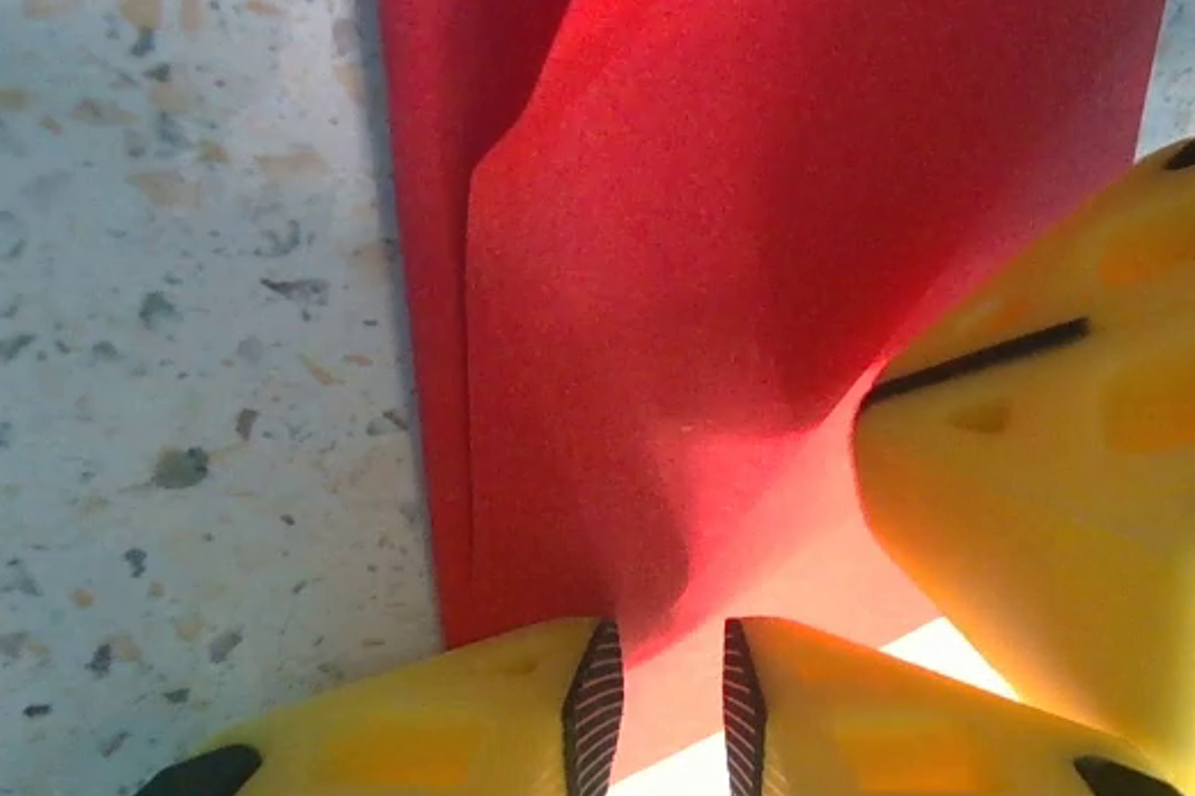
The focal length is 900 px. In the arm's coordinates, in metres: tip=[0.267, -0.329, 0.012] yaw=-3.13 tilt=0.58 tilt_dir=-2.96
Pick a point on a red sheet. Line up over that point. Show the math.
Red sheet: pixel (751, 65)
Where the gripper would land: (648, 641)
Error right in the picture ≈ 0.010 m
Error up in the picture ≈ 0.059 m
Picture right, in the arm's axes = (cos(yaw), sin(yaw)) = (cos(-3.13), sin(-3.13)) = (-1.000, -0.012)
Picture up, in the arm's axes = (-sin(yaw), cos(yaw)) = (0.012, -1.000)
Move = error right × picture right + error up × picture up = 0.010 × (-1.000, -0.012) + 0.059 × (0.012, -1.000) = (-0.009, -0.059) m
New position = tip + move = (0.267, -0.329) + (-0.009, -0.059) = (0.258, -0.388) m
Length of the move = √((-0.009)² + (-0.059)²) = 0.060 m
Lined up already (within 0.02 m)? 0.060 ≥ 0.02, so no
